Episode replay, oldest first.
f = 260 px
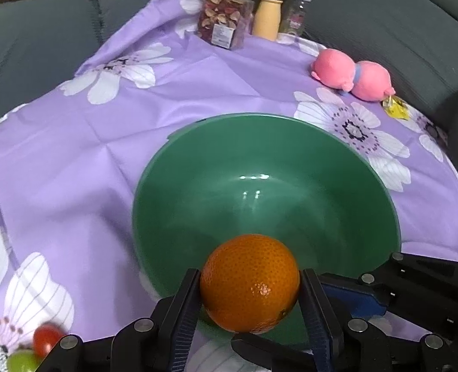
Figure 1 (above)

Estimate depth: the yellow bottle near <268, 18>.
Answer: Approximately 0.571 m.
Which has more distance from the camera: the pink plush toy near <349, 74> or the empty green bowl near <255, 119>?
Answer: The pink plush toy.
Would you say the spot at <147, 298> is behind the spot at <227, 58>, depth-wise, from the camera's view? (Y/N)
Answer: N.
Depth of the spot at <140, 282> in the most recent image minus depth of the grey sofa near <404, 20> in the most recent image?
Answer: Approximately -0.279 m.
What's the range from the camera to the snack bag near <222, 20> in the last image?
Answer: Approximately 0.475 m.
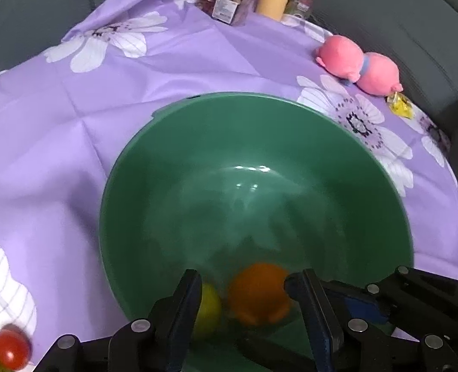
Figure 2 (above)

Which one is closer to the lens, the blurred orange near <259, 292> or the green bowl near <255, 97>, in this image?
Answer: The blurred orange.
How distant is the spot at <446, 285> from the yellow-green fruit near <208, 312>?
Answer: Approximately 0.148 m.
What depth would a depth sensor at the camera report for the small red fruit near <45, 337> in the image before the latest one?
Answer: Approximately 0.150 m.
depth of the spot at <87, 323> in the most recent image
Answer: Approximately 0.141 m.
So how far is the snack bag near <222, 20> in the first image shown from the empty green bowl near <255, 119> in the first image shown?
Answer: Approximately 0.365 m.
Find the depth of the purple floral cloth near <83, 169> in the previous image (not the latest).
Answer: Approximately 0.267 m.
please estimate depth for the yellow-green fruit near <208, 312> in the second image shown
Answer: Approximately 0.153 m.
